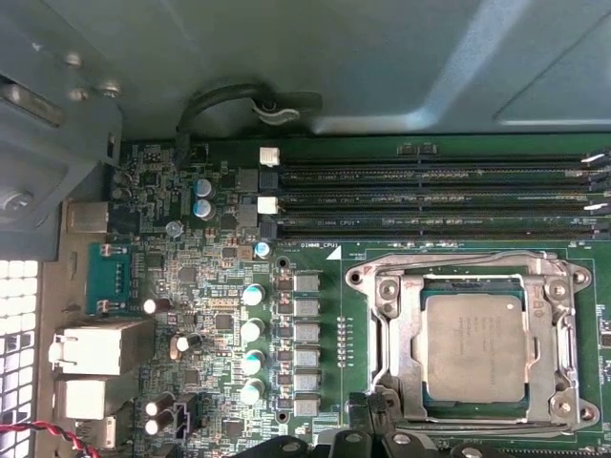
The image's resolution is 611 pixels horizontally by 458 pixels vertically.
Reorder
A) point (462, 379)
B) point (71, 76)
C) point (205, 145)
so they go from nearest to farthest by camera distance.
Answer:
point (71, 76)
point (462, 379)
point (205, 145)

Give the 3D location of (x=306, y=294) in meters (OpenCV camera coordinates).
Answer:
(0.000, 0.026, 0.162)

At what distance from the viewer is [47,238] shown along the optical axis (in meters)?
0.138

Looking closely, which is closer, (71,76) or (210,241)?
(71,76)

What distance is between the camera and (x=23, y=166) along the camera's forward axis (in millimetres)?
101

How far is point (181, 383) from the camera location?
166 millimetres

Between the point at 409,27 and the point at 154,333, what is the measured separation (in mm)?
153

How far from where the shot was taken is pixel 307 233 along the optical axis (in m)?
0.165

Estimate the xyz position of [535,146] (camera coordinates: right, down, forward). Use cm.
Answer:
(10.0, -3.8, 16.3)

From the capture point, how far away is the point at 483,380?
5.91 inches

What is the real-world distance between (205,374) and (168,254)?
56 mm

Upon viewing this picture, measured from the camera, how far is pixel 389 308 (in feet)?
0.521

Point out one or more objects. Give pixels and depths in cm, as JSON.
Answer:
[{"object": "cpu cover", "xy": [399, 328], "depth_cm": 15.5}]

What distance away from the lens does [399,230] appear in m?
0.164

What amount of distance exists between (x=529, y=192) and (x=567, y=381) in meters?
0.079

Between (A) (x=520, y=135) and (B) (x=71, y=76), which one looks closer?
(B) (x=71, y=76)

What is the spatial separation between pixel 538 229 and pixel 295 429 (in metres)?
0.135

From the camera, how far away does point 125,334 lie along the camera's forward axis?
144mm
